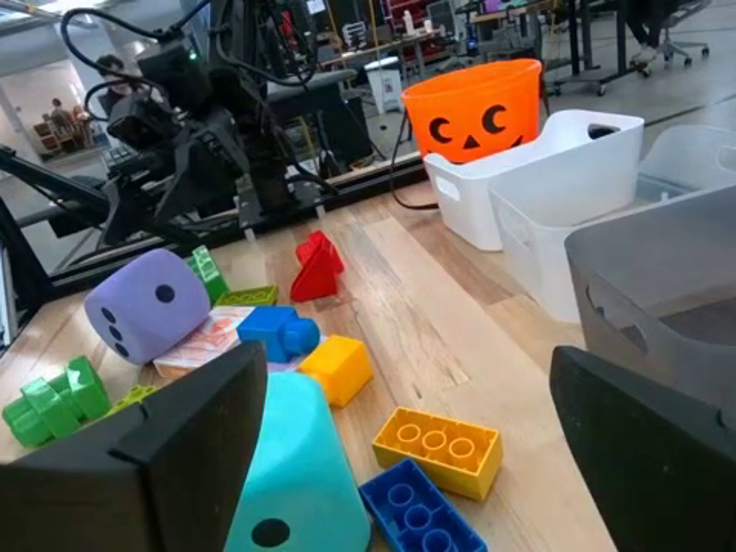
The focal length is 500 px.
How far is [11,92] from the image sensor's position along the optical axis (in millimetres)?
4206

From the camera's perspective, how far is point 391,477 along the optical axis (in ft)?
0.847

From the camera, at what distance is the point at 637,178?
506 millimetres

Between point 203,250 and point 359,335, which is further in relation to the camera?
point 203,250

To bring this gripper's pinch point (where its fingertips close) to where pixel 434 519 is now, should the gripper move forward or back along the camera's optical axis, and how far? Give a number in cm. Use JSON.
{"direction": "forward", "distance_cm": 12.0}

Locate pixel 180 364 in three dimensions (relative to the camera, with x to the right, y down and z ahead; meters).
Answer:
(-0.159, 0.074, 0.419)

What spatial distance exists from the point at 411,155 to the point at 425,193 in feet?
0.497

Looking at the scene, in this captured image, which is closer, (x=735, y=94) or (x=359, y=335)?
(x=359, y=335)

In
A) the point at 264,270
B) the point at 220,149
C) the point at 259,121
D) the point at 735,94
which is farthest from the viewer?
the point at 735,94

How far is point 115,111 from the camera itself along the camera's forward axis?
1.635 ft

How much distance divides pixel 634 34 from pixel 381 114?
2271 mm

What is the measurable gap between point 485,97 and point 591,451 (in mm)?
553

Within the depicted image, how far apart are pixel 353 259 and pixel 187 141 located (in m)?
0.211

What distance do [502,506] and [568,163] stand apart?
326mm

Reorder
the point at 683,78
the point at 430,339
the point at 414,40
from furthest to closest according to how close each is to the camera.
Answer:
the point at 414,40 > the point at 683,78 > the point at 430,339

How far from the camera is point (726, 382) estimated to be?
209 mm

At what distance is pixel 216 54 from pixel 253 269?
27.4cm

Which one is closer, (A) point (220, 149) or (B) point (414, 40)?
(A) point (220, 149)

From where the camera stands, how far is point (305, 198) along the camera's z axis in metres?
0.736

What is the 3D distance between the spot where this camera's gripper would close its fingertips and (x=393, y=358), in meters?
0.282

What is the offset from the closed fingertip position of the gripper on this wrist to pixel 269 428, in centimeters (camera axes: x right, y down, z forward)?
(-5.3, 4.7, 10.8)

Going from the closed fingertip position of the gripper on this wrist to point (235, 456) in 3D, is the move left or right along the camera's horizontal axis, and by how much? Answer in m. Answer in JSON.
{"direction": "left", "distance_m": 0.033}

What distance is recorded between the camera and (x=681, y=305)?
34.9 cm

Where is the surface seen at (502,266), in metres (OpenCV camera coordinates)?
(0.126, -0.009, 0.472)

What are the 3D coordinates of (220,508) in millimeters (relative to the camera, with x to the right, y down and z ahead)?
(-24, 38, 82)

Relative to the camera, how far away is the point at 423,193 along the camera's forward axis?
2.322 ft

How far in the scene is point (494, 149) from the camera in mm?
604
